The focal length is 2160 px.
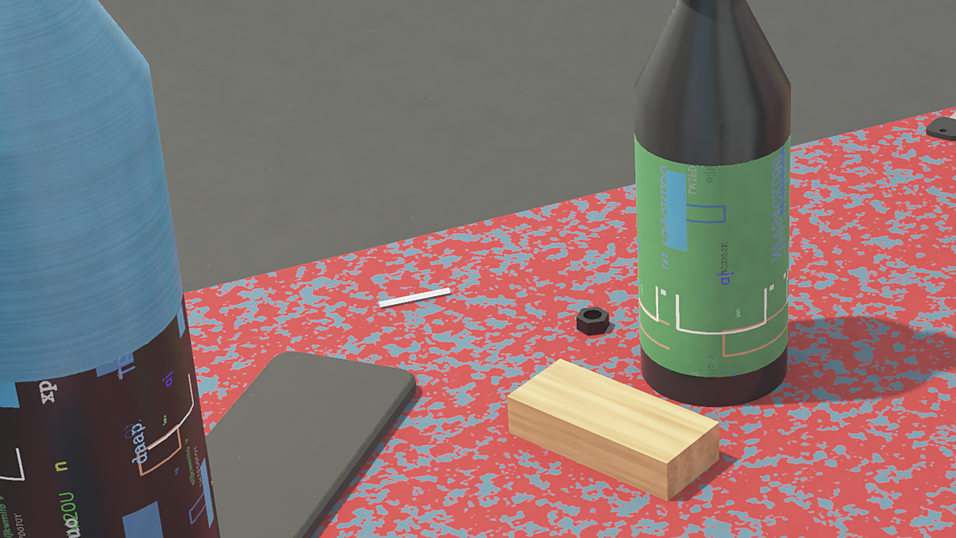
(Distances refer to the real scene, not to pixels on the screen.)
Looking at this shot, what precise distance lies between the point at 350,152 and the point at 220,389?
1.576 m

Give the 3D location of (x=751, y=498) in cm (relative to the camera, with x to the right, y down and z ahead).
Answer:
(10.7, 8.9, 84.3)

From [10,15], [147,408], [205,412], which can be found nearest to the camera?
[10,15]

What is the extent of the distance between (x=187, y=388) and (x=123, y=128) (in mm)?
102

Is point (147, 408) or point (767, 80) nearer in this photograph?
point (147, 408)

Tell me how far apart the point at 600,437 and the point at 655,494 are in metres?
0.031

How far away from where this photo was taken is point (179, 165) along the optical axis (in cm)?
249.6

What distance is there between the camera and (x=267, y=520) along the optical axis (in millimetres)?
835

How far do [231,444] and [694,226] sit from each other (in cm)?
20.9

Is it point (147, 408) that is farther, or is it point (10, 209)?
point (147, 408)

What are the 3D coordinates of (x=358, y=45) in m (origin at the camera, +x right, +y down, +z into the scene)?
(-0.152, -0.285, 2.759)

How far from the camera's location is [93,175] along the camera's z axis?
0.635 metres

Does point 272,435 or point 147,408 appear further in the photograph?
point 272,435

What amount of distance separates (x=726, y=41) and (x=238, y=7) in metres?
2.121

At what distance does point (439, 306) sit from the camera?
3.224ft

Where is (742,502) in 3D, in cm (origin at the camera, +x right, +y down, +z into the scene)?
(10.3, 9.1, 84.1)

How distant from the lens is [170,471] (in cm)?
69.8

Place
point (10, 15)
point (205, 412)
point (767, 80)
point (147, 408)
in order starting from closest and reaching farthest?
point (10, 15), point (147, 408), point (767, 80), point (205, 412)

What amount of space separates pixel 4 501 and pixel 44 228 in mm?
101

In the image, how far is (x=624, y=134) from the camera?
249.5 cm

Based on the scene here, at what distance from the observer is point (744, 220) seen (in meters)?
0.856

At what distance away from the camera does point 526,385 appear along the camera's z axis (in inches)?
34.99

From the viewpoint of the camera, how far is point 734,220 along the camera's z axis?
0.855 meters
